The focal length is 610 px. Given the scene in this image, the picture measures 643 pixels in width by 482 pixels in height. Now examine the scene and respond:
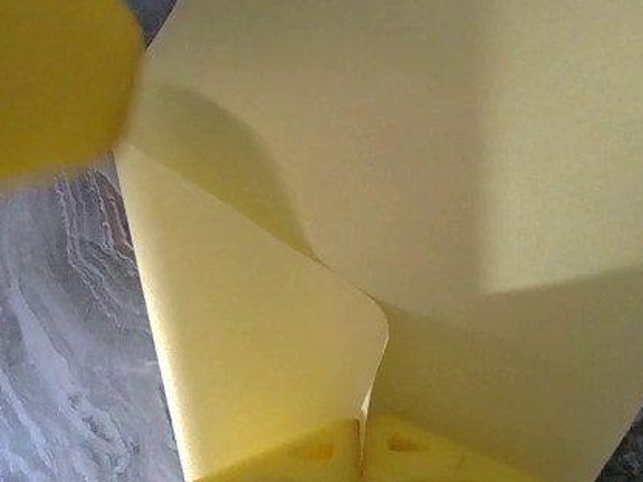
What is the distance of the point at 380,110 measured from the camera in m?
0.095

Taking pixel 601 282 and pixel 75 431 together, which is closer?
pixel 601 282

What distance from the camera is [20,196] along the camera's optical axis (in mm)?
130

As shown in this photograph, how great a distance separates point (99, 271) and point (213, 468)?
44mm

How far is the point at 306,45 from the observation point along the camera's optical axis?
0.100m

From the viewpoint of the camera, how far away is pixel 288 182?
0.102 meters

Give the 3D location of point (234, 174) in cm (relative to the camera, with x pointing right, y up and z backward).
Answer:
(-1.5, 1.2, -10.6)

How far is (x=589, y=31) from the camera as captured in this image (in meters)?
0.080

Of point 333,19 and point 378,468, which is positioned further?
point 333,19

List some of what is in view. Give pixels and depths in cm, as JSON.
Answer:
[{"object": "sheet", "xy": [553, 127], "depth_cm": 8.3}]

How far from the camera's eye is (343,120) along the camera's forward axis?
97 mm

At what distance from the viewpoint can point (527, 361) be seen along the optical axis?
0.086 metres

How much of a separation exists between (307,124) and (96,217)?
0.161 feet

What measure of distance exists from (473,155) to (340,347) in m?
0.037

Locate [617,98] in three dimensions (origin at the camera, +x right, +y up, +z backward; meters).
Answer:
(0.040, 0.019, -0.079)

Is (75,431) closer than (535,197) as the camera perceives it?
No

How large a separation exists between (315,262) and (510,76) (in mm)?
42

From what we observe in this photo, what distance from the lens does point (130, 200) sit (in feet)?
0.381
